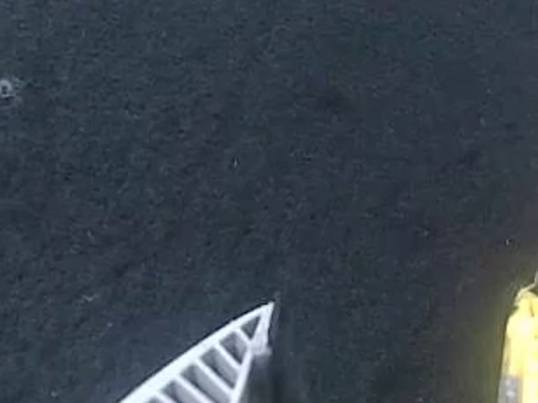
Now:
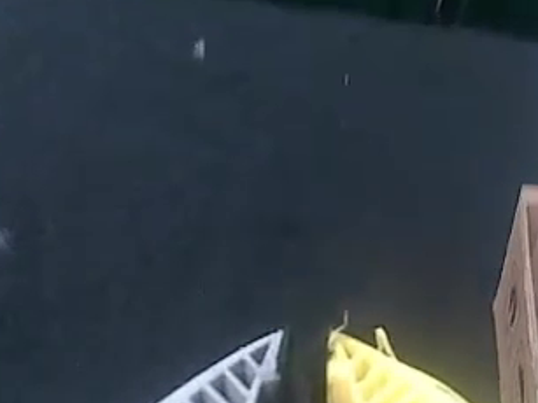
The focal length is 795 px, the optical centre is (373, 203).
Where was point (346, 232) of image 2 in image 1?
[396, 111]
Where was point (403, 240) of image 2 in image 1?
[461, 126]
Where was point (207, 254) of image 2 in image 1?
[240, 125]
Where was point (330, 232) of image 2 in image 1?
[379, 110]
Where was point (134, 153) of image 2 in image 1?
[160, 2]
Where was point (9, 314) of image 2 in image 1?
[16, 174]
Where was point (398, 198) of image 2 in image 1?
[457, 78]
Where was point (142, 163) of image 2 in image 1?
[170, 15]
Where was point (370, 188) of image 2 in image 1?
[426, 63]
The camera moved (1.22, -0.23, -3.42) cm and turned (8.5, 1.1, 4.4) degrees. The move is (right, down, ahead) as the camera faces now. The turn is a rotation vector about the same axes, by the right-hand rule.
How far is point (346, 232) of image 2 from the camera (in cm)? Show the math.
Match in image 1: (396, 111)
Lens distortion: small
With the camera's turn undone = (396, 111) rotated by (-8.5, -1.1, -4.4) degrees = (378, 228)
Disparity in x = 378 - 346 = 32 px
Pixels from centre = 378 - 373 = 5 px
Depth = (focal length * move right - pixels from centre * move ahead) / disparity = (795 * 1.22 - 5 * (-3.42)) / 32 = (969.9 - (-17.1)) / 32 = 987 / 32 = 30.8 cm
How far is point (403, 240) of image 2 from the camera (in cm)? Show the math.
Match in image 1: (461, 126)
Lens distortion: small
With the camera's turn undone = (461, 126) rotated by (-8.5, -1.1, -4.4) degrees = (444, 238)
Disparity in x = 444 - 403 = 41 px
Pixels from centre = 444 - 373 = 71 px
Depth = (focal length * move right - pixels from centre * move ahead) / disparity = (795 * 1.22 - 71 * (-3.42)) / 41 = (969.9 - (-242.82)) / 41 = 1212.72 / 41 = 29.6 cm
